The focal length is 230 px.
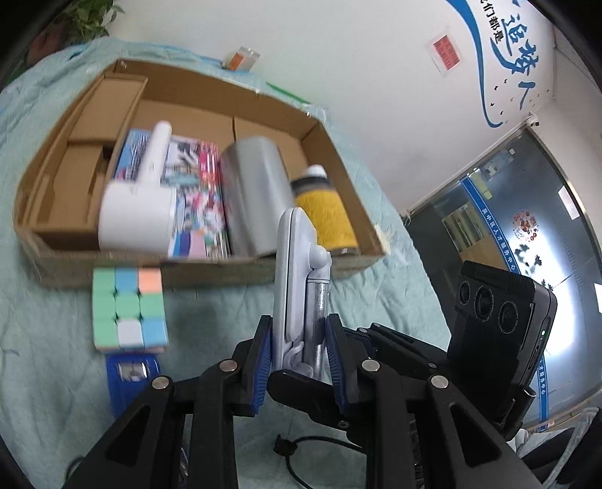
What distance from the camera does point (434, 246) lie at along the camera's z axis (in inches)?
103.00

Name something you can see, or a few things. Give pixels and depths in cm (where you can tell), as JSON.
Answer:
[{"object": "folded phone stand", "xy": [297, 286], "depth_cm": 11.6}, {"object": "teal cloth", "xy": [45, 357]}, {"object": "colourful flat pack", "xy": [196, 196], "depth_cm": 24.9}, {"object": "cardboard box", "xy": [211, 269], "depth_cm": 20.9}]

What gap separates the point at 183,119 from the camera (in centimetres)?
34.0

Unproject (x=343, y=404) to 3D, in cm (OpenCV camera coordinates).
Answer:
(1.4, 4.8, 6.6)

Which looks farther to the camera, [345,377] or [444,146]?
[444,146]

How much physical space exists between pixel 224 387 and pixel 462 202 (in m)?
3.080

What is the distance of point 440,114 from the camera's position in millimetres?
1292

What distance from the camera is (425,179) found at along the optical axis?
2.145 m

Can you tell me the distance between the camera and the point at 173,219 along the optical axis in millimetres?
156

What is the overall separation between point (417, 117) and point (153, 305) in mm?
1856

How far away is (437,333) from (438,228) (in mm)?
2493

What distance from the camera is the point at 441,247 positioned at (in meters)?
2.527

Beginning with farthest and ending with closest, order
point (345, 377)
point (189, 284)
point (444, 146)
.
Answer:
point (444, 146) > point (189, 284) > point (345, 377)

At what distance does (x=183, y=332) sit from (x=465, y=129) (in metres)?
2.430

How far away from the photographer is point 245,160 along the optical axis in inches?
10.62

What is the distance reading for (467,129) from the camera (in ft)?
4.876

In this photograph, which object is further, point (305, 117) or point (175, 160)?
point (305, 117)

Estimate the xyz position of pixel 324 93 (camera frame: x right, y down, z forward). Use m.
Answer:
(0.125, -0.900, 1.011)
